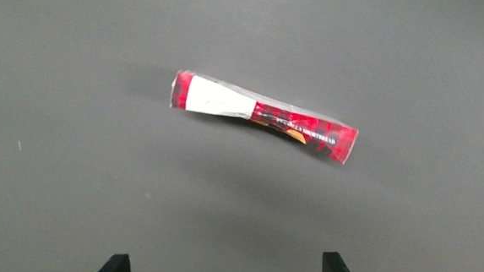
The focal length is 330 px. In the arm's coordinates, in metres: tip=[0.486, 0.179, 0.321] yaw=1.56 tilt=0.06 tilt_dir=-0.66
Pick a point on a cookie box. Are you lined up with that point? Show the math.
Cookie box: at (263, 116)
Going straight down, the gripper lands at: (246, 140)
Offset right in the picture ≈ 0.022 m
Offset up in the picture ≈ 0.048 m
Picture right, in the arm's axes = (cos(yaw), sin(yaw)) = (cos(1.56), sin(1.56)) = (0.011, 1.000)
Picture up, in the arm's axes = (-sin(yaw), cos(yaw)) = (-1.000, 0.011)
Move = offset right × picture right + offset up × picture up = 0.022 × (0.011, 1.000) + 0.048 × (-1.000, 0.011) = (-0.048, 0.023) m
Target = tip + move = (0.486, 0.179) + (-0.048, 0.023) = (0.438, 0.202) m
Distance to move = √((-0.048)² + 0.023²) = 0.053 m
Lined up (within 0.02 m)? 0.053 ≥ 0.02, so no
